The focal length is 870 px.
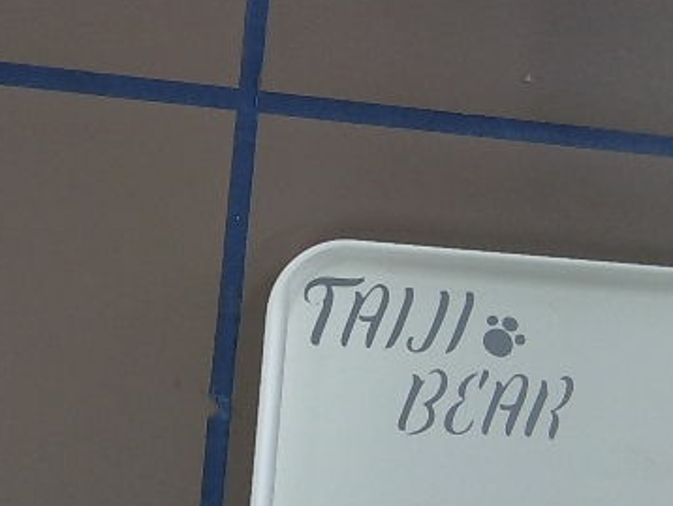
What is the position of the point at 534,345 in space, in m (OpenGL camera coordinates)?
(0.091, -0.042, -0.412)

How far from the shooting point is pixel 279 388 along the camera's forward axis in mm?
386

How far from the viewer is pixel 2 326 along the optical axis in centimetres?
36.7

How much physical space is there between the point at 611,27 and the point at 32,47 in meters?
0.264

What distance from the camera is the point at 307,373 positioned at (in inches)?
15.42

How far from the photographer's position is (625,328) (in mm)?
420

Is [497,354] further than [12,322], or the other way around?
[497,354]

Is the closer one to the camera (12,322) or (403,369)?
(12,322)

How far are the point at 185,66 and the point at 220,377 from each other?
138 millimetres

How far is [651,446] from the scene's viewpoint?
42.5 centimetres

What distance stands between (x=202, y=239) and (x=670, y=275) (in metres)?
0.217

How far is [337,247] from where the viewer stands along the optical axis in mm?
382

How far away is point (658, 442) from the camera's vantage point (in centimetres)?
42.5

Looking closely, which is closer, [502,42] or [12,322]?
[12,322]

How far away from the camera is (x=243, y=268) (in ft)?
1.267

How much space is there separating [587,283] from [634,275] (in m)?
0.022

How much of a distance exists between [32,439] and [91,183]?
11.3 centimetres

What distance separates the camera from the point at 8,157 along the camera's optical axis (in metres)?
0.365

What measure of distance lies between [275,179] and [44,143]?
101 millimetres

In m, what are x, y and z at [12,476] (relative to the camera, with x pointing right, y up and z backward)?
(-0.139, -0.096, -0.371)

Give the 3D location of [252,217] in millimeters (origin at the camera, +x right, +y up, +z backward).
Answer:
(-37, 16, -386)
